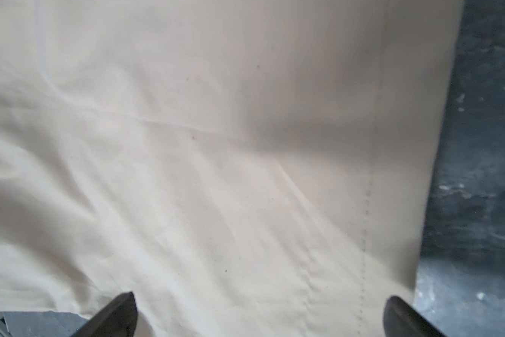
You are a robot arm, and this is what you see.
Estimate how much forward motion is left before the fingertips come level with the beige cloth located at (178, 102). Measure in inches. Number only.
2.8
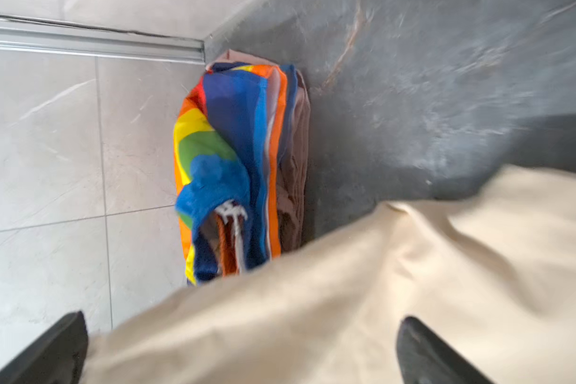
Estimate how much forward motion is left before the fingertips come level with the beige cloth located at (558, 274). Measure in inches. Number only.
1.9
